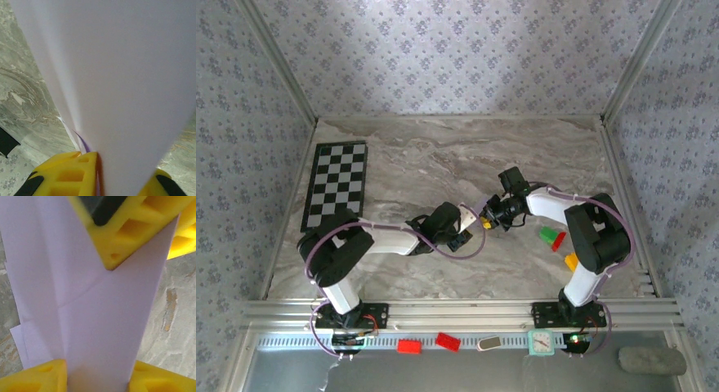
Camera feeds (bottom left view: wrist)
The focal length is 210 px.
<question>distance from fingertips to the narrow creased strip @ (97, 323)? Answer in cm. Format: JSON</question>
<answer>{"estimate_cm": 2.1}</answer>
